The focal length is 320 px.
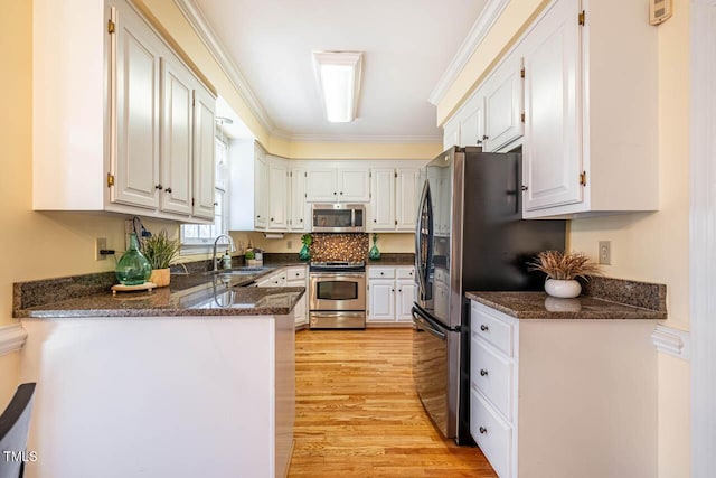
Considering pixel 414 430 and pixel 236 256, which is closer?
pixel 414 430

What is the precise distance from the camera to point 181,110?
1899 millimetres

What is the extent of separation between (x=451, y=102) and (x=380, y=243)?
241 cm

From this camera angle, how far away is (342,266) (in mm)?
4238

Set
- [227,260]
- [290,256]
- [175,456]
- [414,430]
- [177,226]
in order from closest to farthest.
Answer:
[175,456] < [414,430] < [177,226] < [227,260] < [290,256]

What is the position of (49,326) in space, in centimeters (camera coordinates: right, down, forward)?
(-121, 34, 124)

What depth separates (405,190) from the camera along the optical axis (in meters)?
4.53

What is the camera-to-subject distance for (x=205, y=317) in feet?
4.09

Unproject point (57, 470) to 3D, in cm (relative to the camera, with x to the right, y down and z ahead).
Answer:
(-119, 91, 125)

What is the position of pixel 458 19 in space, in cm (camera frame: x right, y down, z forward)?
(67, -146, 210)

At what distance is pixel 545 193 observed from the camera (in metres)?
1.57

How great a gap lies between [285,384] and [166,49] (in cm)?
188

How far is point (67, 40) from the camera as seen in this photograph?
127 cm

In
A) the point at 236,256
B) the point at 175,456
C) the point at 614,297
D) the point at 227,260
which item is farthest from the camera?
the point at 236,256

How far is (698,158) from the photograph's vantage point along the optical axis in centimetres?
116

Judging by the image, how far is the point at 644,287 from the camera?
1361 mm

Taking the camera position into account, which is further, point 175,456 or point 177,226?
point 177,226

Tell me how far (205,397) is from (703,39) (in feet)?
7.55

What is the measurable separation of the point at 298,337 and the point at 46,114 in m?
3.11

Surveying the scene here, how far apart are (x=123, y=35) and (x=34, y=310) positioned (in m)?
1.19

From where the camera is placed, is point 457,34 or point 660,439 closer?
point 660,439

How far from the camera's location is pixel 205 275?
2523mm

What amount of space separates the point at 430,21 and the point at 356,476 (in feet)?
9.04
